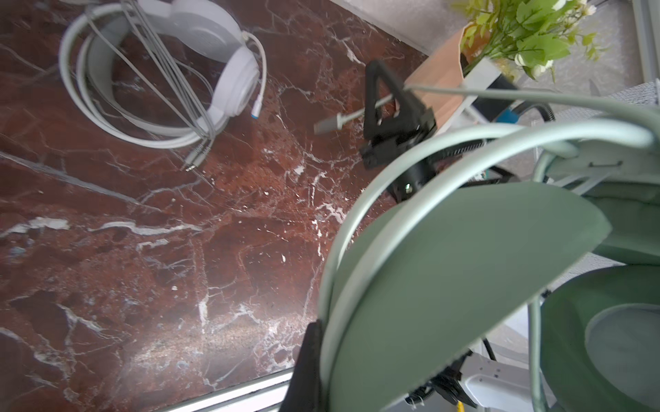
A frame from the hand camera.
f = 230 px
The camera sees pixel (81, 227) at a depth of 29.2 centimeters.
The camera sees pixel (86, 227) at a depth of 29.4 centimeters.
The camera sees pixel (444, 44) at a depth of 47.3 centimeters.
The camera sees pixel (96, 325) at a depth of 29.2 centimeters.
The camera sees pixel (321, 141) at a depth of 47.7 centimeters.
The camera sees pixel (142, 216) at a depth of 32.3 centimeters.
